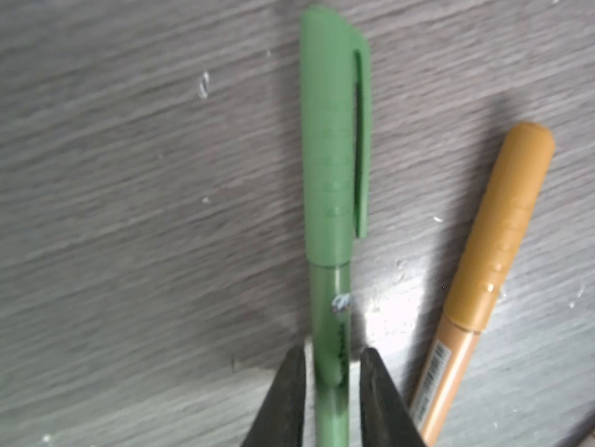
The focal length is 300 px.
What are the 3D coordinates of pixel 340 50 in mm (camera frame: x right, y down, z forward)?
(10, -37, 65)

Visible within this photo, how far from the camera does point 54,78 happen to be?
0.077m

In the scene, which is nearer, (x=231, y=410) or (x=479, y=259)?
(x=479, y=259)

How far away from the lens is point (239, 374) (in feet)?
0.337

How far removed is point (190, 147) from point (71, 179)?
0.102ft

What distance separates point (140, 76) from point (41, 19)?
0.023 m

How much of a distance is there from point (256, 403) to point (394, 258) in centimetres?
6.5

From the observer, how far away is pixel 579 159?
0.279 feet

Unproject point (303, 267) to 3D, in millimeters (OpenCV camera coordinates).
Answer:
(2, 12, 93)

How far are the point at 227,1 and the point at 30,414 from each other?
0.412 feet

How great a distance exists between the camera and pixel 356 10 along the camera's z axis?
72 millimetres

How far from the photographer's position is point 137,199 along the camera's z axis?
0.281ft

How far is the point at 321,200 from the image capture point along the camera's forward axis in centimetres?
7.4

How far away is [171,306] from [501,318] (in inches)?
4.33

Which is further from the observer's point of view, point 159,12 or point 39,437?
point 39,437

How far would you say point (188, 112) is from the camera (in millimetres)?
79

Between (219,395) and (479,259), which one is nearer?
(479,259)

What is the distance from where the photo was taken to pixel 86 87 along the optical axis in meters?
0.077

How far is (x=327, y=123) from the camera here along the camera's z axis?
0.069 meters

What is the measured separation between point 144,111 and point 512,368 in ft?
0.479

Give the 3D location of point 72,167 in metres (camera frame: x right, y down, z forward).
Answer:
(-0.058, -0.014, 0.083)
